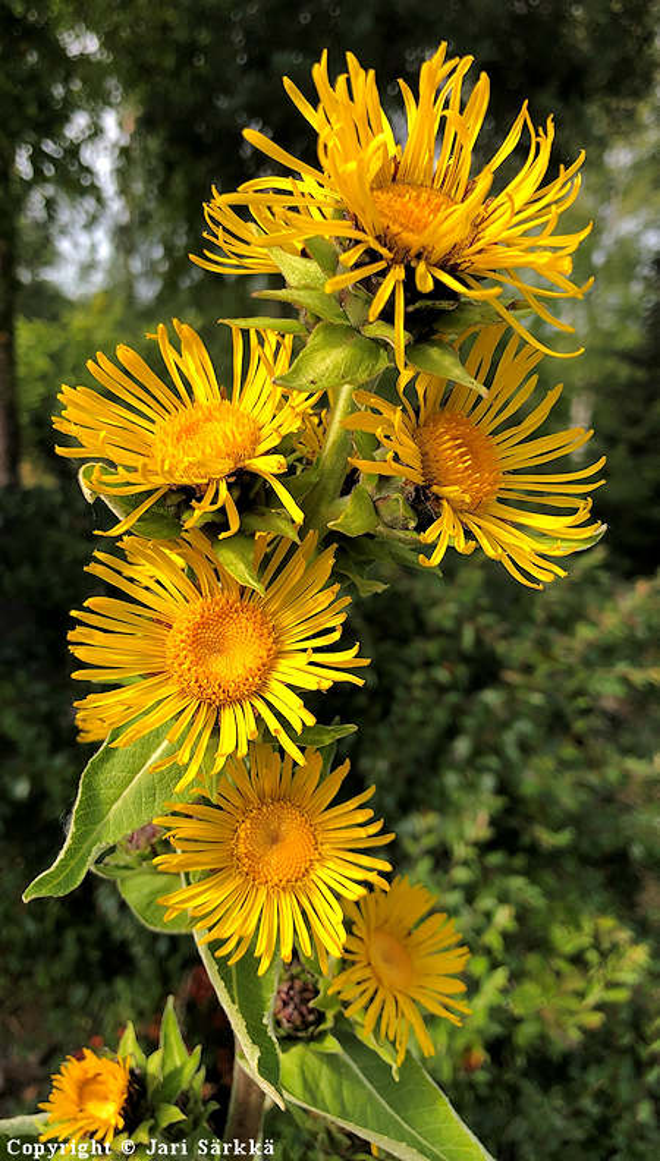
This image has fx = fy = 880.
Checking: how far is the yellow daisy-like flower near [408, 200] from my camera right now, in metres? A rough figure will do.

Estimated at 0.18m.

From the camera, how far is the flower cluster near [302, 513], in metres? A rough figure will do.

Its depth is about 0.20m.

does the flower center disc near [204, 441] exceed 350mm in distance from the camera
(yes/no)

no

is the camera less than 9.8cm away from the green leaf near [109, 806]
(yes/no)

no

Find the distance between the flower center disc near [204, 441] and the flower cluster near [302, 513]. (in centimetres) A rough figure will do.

Somewhere around 3cm.

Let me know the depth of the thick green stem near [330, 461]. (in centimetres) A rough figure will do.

Depth: 21cm.

